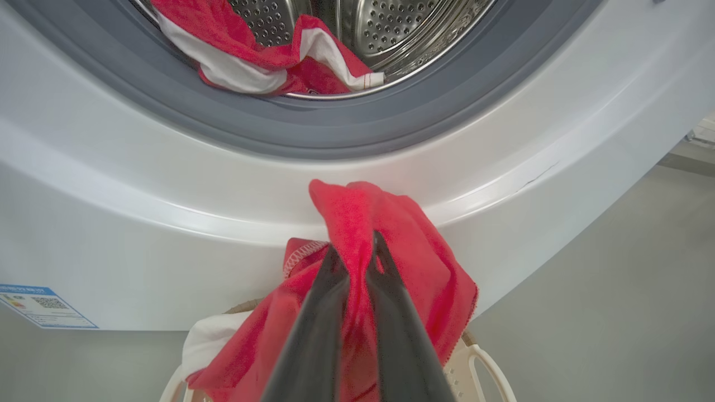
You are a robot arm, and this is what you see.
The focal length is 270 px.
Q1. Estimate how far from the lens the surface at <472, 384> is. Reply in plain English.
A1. The z-distance from the camera to the surface at <472, 384> is 0.317 m.

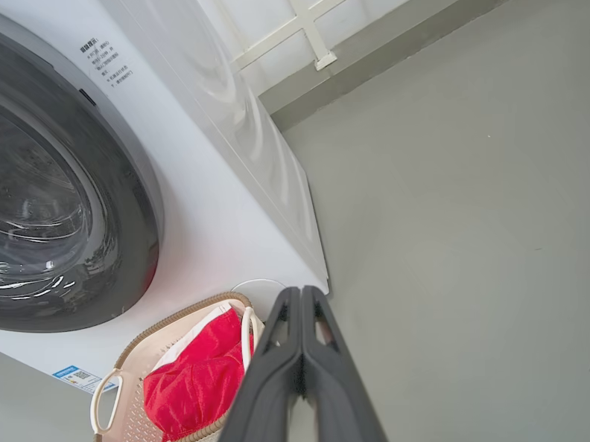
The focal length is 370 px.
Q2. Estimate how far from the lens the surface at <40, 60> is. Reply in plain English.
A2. The z-distance from the camera to the surface at <40, 60> is 0.364 m.

